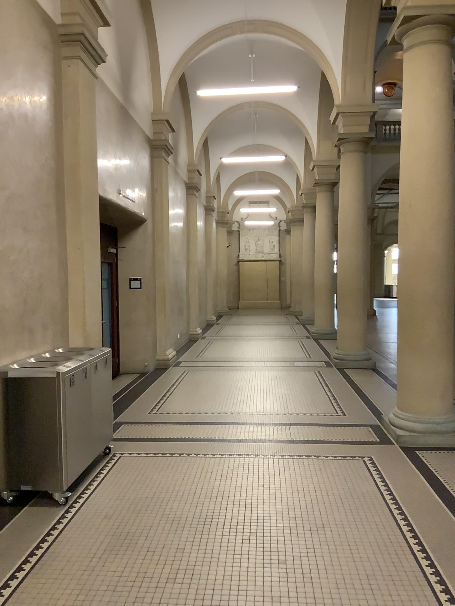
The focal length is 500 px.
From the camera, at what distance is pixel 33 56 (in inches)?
173

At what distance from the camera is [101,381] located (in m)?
4.39

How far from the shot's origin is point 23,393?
12.2 feet

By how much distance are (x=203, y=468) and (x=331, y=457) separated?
116 centimetres

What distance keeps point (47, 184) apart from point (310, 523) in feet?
12.4

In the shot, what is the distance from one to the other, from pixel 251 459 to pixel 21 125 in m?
3.48

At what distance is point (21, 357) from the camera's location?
4.24 m

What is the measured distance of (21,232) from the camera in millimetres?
4242

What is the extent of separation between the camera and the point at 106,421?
178 inches

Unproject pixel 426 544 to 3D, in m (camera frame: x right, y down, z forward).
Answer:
(1.22, 1.51, 3.07)

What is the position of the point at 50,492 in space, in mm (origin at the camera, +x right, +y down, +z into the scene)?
(-1322, 1468, 3771)

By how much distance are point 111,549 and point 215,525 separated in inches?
27.0

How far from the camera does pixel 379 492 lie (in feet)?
12.4

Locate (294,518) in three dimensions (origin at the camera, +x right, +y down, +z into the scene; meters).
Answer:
(0.46, 1.51, 3.42)

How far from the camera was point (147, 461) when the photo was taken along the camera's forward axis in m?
4.49

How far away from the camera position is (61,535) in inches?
128
